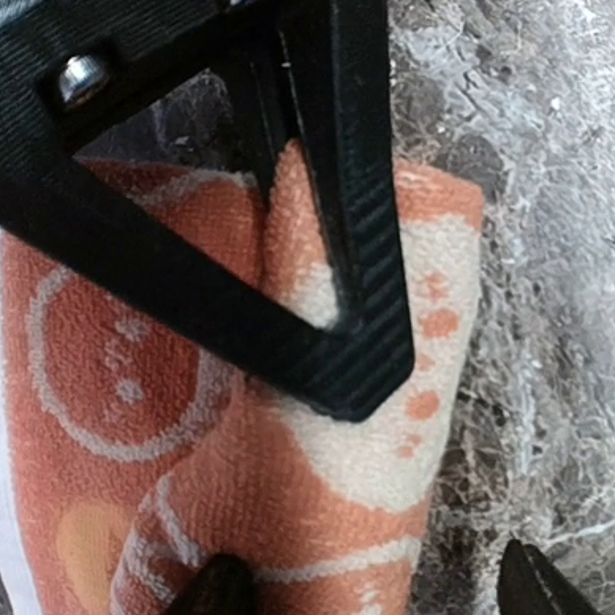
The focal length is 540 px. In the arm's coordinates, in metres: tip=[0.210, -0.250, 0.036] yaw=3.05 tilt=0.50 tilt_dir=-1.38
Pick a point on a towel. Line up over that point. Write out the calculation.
Towel: at (132, 459)
Going straight down, the gripper lands at: (376, 576)
Gap right in the image ≈ -0.056 m
Gap up in the image ≈ 0.018 m
Image right, in the arm's axes = (cos(yaw), sin(yaw)) = (cos(3.05), sin(3.05)) = (-0.996, 0.091)
Image up, in the arm's axes = (-sin(yaw), cos(yaw)) = (-0.091, -0.996)
Move = gap right × image right + gap up × image up = -0.056 × (-0.996, 0.091) + 0.018 × (-0.091, -0.996) = (0.054, -0.023) m
New position = tip + move = (0.210, -0.250) + (0.054, -0.023) = (0.264, -0.273) m
Length of the move = √(0.054² + (-0.023)²) = 0.059 m
Already lined up (within 0.02 m)? 0.059 ≥ 0.02, so no
